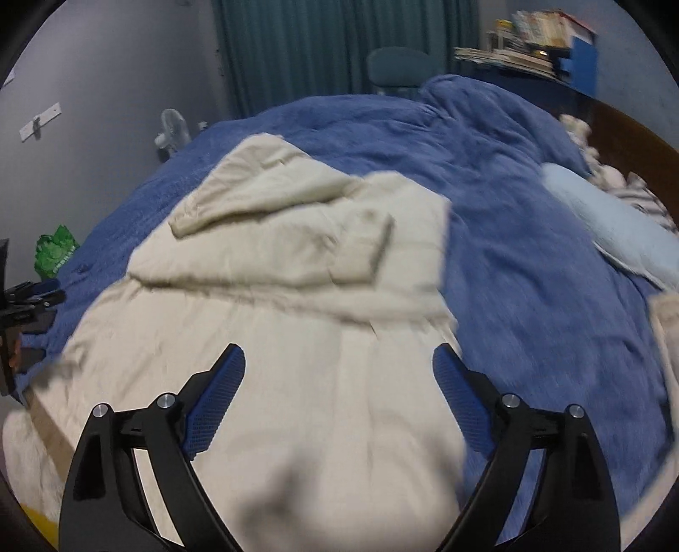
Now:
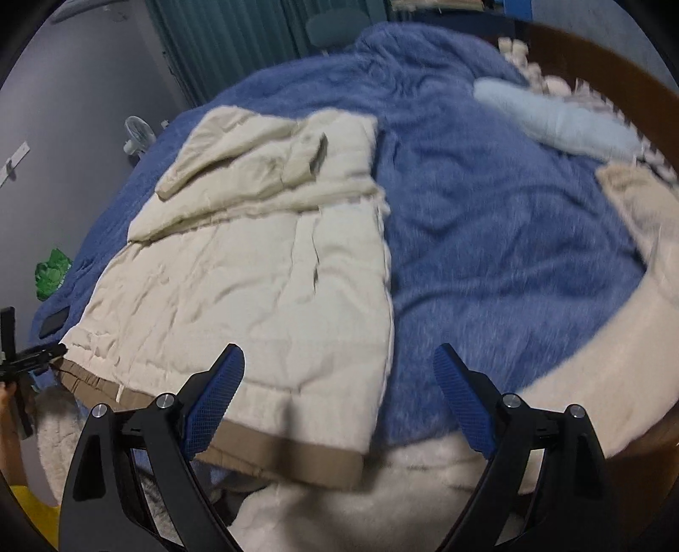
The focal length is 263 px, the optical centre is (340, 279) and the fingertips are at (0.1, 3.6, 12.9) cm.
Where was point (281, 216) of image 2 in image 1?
[322, 324]
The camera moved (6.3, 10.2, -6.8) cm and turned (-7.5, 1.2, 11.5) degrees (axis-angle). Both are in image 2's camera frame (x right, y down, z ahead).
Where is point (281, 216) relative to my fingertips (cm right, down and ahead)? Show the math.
Same point in image 1: (322, 324)
Lens distortion: small
With the camera's turn undone = (322, 324) rotated by (7.5, -1.2, -11.5) degrees = (323, 293)
Parallax in y = 293 - 216 = 77 px
Pixels from centre = 293 - 279 = 14 px
Depth = (focal length * move down - pixels from centre * move ahead) / parallax = (263 * 10.2 - 14 * (-6.8)) / 77 = (2682.6 - (-95.2)) / 77 = 2777.8 / 77 = 36.1 cm
Right of the camera: about -8.4 cm
Down from the camera: about -9.0 cm
Offset = (right, down, depth) - fingertips = (-8.4, -9.0, 36.1) - (0.1, 3.6, 12.9) = (-8.5, -12.6, 23.2) cm
Would closing now pinch that exact spot? no
